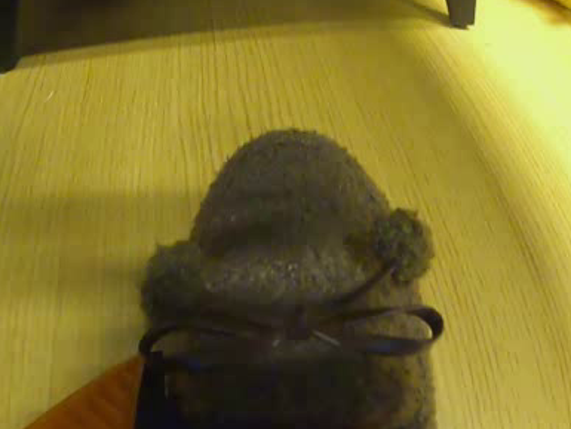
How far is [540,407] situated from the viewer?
0.541 feet

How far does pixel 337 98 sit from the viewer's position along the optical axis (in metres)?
0.26

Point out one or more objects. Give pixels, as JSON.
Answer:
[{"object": "fuzzy grey-brown shoe", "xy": [291, 278]}]

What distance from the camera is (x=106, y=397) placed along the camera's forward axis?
0.12m

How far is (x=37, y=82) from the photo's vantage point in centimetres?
26.4

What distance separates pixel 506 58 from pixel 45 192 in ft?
1.01

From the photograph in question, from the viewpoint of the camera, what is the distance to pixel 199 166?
229 millimetres

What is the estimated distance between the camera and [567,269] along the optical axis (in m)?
0.20

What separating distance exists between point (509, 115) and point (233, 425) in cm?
24.9

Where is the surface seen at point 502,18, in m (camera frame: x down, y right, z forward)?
(-0.168, 0.182, 0.332)

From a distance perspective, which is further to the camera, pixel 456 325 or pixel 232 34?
pixel 232 34

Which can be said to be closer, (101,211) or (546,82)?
(101,211)

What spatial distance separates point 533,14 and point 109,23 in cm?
34.6

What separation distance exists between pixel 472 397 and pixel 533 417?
32 millimetres

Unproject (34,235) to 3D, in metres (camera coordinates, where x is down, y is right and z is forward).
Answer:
(0.013, -0.112, 0.199)

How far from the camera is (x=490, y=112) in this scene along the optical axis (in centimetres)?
26.6

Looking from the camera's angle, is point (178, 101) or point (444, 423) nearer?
point (444, 423)

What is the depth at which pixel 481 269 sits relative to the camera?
0.668 feet
